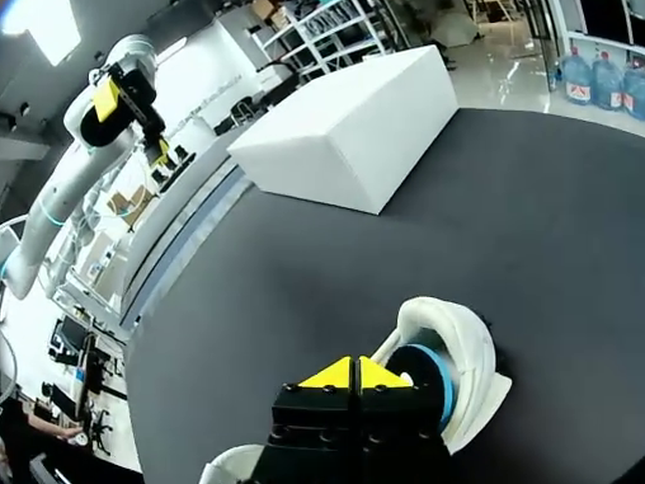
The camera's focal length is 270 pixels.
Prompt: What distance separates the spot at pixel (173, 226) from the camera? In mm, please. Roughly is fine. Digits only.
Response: 1083

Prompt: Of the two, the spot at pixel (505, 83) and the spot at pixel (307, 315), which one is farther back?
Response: spot at pixel (505, 83)

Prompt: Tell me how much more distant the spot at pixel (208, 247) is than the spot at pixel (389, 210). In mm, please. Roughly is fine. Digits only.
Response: 286

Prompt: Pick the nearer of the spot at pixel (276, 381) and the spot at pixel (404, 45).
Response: spot at pixel (276, 381)

